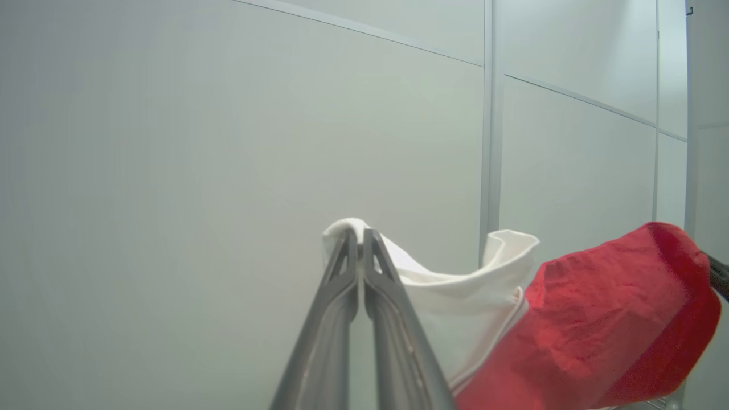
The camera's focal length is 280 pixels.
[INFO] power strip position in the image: Not in view
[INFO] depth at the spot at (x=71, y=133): 368mm
